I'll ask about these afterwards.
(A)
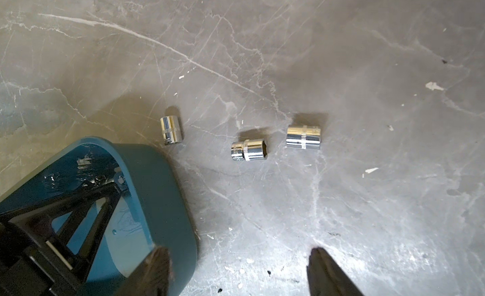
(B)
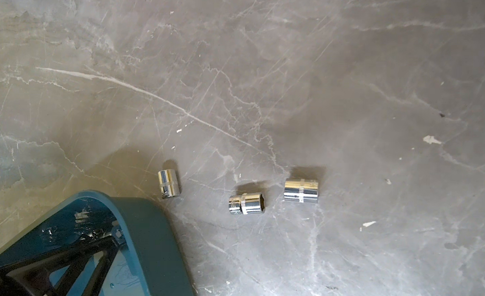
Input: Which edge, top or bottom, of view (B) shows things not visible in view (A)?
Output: top
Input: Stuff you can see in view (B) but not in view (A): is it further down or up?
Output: up
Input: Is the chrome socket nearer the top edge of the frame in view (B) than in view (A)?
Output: no
